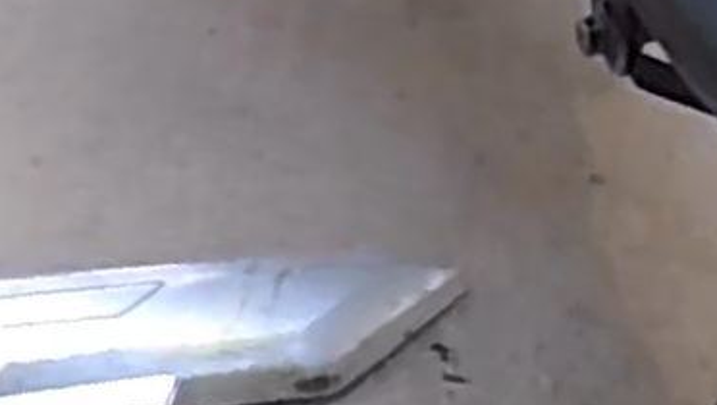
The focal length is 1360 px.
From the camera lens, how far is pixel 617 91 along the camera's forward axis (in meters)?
0.829

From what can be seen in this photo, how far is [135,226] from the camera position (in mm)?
736

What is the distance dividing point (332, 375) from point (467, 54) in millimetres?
285

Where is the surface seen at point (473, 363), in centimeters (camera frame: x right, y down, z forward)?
(5.6, 7.9, 66.6)

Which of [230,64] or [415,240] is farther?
[230,64]

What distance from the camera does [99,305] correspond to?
0.653 metres

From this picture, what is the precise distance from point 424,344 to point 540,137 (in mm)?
174

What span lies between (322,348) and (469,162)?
0.581 feet

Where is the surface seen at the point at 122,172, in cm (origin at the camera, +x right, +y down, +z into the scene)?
(-13.2, -1.7, 75.3)

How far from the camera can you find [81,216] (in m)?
0.743

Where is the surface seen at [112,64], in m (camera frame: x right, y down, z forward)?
(-0.152, -0.085, 0.831)

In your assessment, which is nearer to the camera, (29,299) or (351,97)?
(29,299)

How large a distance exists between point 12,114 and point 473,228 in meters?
0.280

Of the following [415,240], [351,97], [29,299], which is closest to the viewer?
[29,299]

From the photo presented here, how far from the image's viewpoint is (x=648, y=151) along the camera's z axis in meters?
0.790

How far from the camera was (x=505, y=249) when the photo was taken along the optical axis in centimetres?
72.5

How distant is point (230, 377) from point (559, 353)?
0.165m

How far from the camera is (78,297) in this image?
655 millimetres

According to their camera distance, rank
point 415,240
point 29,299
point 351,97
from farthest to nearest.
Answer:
point 351,97 → point 415,240 → point 29,299

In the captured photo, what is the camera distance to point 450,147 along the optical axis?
0.780m

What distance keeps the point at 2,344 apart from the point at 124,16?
30.4 cm

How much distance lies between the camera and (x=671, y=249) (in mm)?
738

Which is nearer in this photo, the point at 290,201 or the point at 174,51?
the point at 290,201
